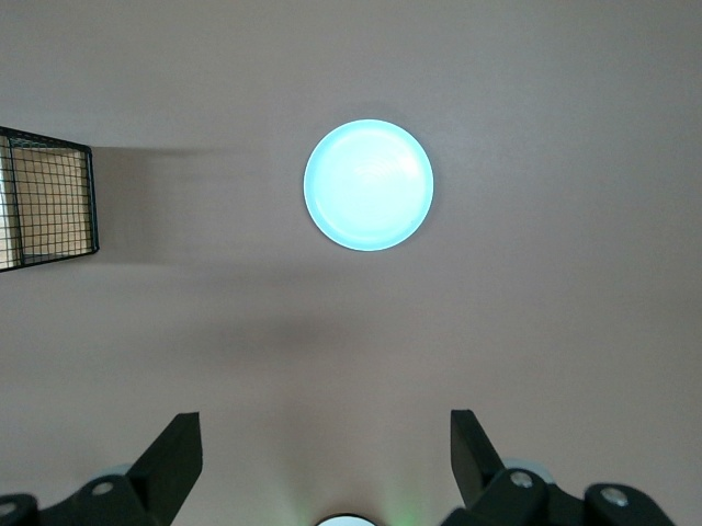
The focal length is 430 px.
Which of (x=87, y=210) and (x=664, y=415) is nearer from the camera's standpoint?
(x=87, y=210)

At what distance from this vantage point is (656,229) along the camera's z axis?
61.9 centimetres

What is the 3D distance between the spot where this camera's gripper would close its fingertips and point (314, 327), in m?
0.496

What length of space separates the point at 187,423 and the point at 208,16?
0.616 meters

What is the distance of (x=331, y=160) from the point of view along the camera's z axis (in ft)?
2.003

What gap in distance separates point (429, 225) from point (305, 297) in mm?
216

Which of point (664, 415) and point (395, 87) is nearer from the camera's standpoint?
point (395, 87)

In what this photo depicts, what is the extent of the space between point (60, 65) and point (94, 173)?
6.15 inches

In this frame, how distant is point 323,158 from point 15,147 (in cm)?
40.3

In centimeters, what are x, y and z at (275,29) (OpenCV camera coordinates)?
(-10.9, -32.9, 58.7)

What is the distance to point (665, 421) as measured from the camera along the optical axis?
0.667m

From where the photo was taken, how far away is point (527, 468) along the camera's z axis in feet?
2.244

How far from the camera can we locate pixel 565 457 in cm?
68.1

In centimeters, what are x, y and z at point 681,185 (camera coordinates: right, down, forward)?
(47.4, -11.4, 60.8)

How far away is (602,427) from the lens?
26.45 inches

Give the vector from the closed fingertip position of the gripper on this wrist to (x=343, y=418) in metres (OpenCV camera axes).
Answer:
(-0.005, 0.187, 0.516)

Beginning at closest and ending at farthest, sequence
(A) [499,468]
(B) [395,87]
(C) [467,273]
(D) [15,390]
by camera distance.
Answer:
(A) [499,468], (B) [395,87], (C) [467,273], (D) [15,390]

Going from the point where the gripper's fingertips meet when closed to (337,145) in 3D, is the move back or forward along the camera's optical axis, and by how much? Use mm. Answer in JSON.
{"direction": "forward", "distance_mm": 443}

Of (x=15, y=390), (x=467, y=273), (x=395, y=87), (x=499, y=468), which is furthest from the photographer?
(x=15, y=390)

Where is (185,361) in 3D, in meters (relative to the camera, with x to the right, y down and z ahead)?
(-0.266, 0.153, 0.670)

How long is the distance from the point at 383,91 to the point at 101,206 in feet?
1.480

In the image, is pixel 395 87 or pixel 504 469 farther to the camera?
pixel 395 87

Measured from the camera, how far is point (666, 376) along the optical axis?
655 mm

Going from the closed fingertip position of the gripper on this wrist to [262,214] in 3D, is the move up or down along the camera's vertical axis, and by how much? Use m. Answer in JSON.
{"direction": "up", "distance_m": 0.135}

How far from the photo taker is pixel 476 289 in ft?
2.102

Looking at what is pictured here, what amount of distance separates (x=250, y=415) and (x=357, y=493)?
0.724 feet

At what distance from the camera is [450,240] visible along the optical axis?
2.069 feet
